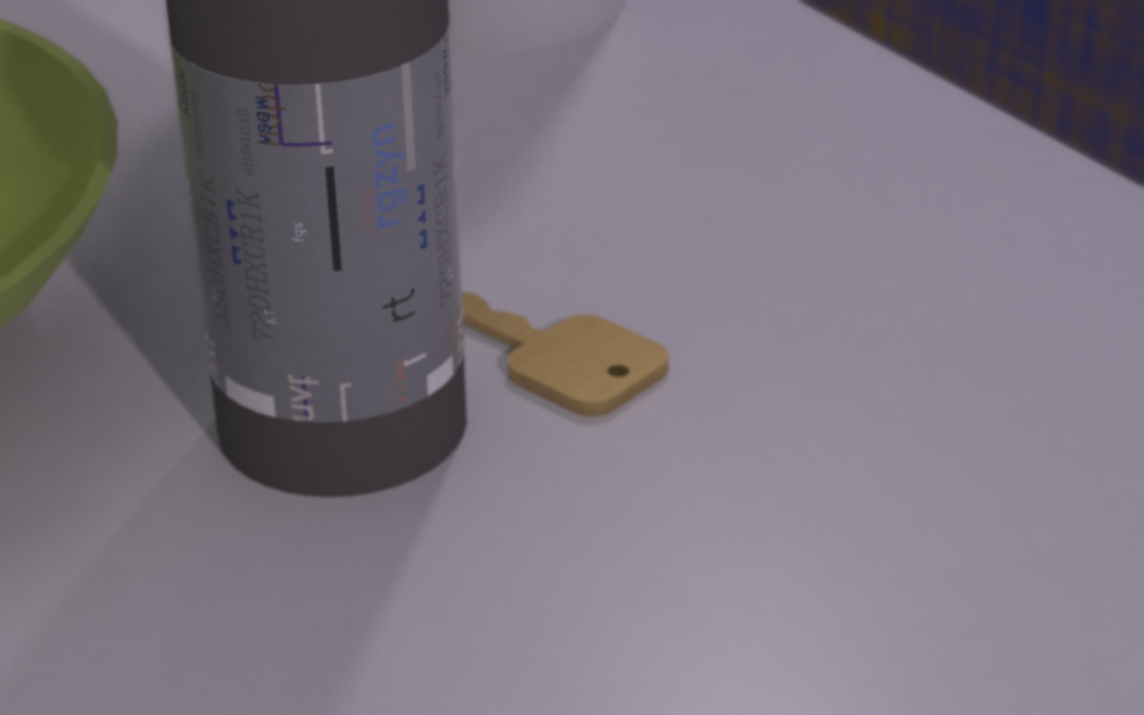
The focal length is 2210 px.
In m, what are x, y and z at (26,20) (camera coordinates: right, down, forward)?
(-0.128, -0.079, 0.519)

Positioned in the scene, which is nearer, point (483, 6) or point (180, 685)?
point (180, 685)

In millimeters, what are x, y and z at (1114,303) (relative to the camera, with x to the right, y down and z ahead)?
(100, -10, 408)

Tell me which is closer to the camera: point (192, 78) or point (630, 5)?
point (192, 78)

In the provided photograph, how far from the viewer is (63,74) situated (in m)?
0.416

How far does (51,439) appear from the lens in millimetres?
375

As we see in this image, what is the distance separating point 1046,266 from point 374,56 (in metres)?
0.157

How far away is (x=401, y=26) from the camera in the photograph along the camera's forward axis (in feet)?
1.056

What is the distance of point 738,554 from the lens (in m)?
0.347

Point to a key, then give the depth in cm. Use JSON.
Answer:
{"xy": [573, 357], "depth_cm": 38.9}

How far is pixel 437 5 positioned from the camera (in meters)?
0.329

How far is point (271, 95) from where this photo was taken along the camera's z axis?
12.64 inches

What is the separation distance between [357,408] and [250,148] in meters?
0.048

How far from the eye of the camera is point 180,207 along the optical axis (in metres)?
0.443

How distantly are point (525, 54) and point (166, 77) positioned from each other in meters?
0.080

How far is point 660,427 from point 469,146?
0.361 ft

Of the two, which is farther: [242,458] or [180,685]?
[242,458]

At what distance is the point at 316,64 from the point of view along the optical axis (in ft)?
1.045
